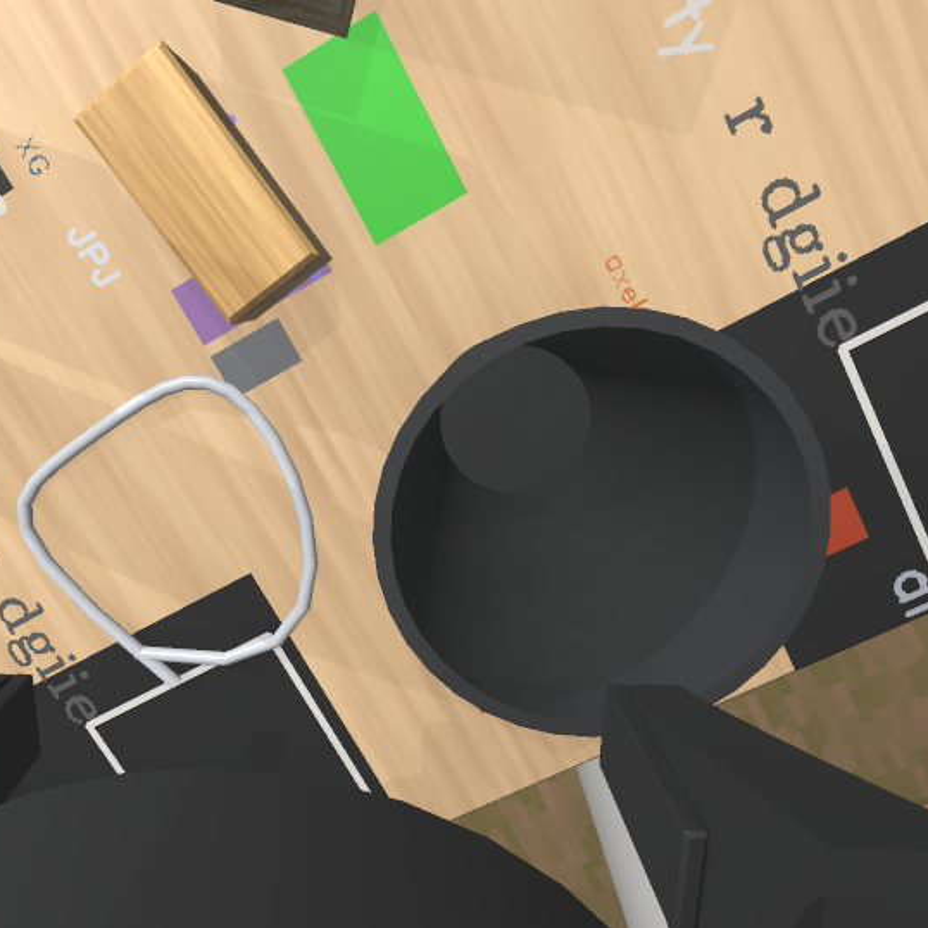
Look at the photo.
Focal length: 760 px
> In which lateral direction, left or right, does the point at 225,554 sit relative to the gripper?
left
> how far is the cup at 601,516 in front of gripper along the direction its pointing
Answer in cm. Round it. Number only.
10
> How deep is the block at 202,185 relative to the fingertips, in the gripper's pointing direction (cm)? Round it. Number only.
11
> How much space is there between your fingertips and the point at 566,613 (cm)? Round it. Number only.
8
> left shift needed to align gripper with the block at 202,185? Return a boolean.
True
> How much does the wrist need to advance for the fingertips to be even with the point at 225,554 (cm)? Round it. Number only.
14
